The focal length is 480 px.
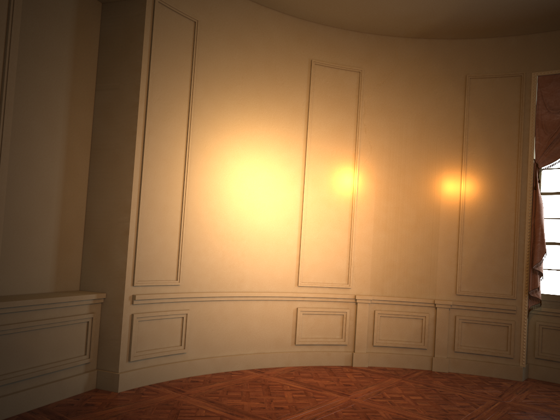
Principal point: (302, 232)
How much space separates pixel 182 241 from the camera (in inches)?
198

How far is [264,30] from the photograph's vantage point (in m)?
5.74

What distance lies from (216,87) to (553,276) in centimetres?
460

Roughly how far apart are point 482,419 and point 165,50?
4599 millimetres

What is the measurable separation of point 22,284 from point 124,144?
153cm

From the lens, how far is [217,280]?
5.38m

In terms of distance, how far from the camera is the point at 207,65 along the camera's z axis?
5.25m

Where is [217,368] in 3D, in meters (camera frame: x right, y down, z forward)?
(-0.94, 1.50, 5.35)

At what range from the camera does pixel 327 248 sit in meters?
6.08

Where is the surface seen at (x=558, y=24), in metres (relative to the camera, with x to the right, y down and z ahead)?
(3.03, -2.47, 5.75)

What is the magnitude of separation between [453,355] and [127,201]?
427cm

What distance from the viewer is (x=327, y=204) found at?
6.09m

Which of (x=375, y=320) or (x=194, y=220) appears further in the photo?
(x=375, y=320)

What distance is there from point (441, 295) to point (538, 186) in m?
1.84

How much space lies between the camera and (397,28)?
6103 millimetres

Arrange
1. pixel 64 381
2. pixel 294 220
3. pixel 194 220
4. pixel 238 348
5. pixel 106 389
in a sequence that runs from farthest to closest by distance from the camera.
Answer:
pixel 294 220 → pixel 238 348 → pixel 194 220 → pixel 106 389 → pixel 64 381

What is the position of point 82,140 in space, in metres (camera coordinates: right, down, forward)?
(-2.11, -0.88, 4.64)

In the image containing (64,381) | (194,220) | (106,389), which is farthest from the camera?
(194,220)

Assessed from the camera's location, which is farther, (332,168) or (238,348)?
(332,168)

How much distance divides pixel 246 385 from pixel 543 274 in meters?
3.86

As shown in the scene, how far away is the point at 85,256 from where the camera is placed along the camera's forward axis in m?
4.69

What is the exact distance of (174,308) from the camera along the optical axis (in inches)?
197

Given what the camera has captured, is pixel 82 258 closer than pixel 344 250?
Yes
